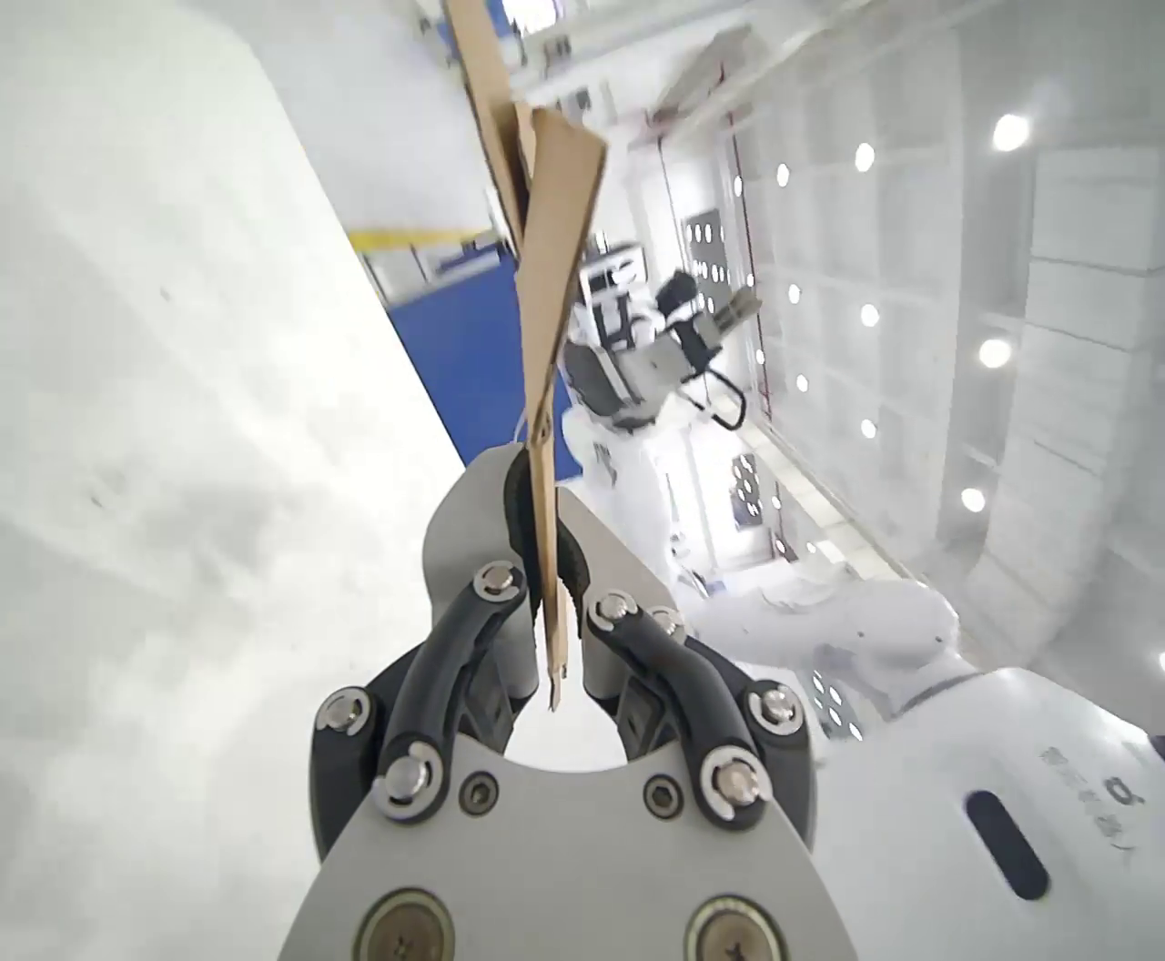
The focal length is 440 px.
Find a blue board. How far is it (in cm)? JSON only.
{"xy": [459, 331], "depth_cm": 105.3}
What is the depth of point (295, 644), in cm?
28.4
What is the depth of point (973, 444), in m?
6.775
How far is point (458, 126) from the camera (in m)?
4.706
